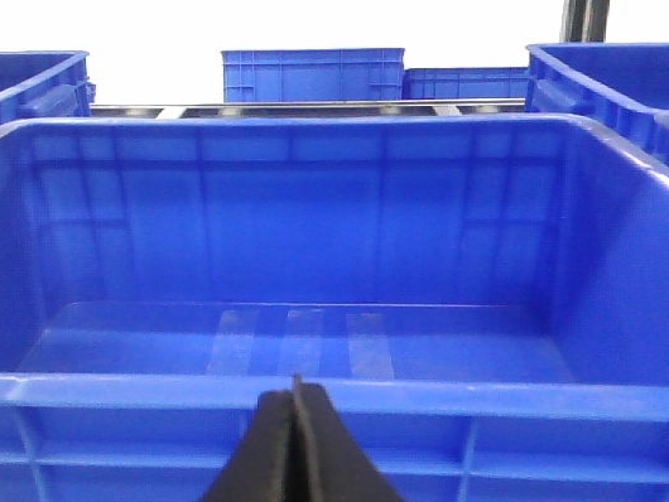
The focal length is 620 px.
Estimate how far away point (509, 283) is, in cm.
50.8
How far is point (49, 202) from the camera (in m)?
0.494
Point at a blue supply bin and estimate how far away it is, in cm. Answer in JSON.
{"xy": [258, 76], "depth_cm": 144.9}
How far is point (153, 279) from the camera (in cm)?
52.3
